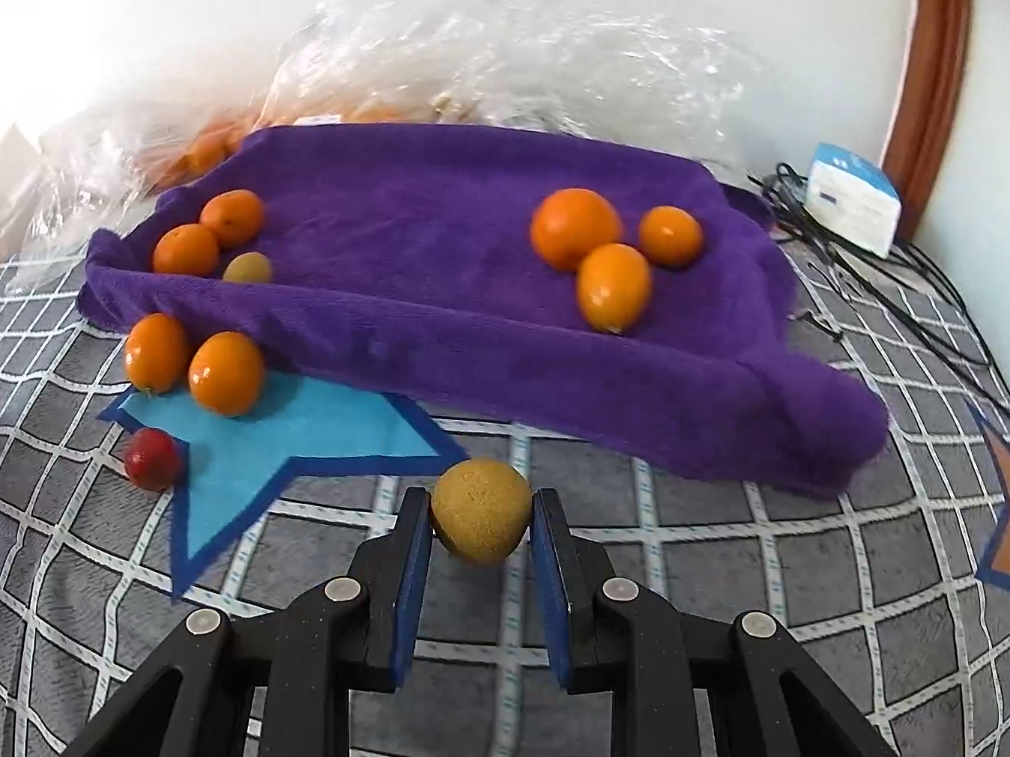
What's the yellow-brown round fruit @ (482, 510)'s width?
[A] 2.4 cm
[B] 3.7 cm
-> [A]
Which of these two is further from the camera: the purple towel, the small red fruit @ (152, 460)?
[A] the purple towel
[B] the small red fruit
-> [A]
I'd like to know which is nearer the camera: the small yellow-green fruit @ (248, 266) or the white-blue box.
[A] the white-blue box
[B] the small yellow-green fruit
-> [B]
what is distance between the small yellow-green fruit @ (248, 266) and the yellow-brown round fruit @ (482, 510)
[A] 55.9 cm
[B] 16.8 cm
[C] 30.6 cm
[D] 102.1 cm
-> [B]
